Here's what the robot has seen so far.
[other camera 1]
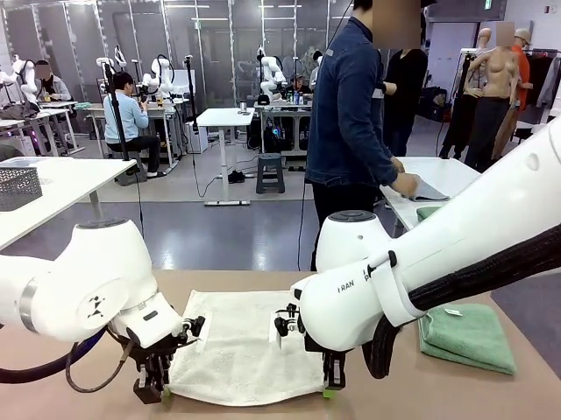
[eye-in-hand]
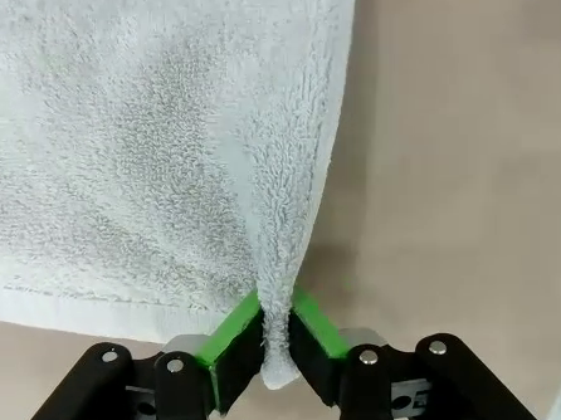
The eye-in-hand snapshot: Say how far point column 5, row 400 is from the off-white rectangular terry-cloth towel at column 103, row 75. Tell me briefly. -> About 18 cm, straight-line.
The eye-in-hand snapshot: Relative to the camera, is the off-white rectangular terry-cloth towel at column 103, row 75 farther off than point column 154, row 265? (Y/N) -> N
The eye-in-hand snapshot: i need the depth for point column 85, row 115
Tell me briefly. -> Around 14 cm.
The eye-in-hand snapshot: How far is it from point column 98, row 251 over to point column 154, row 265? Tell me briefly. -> My estimate is 2 cm.
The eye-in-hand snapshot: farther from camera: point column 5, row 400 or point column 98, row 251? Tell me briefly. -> Point column 5, row 400, it's more distant.
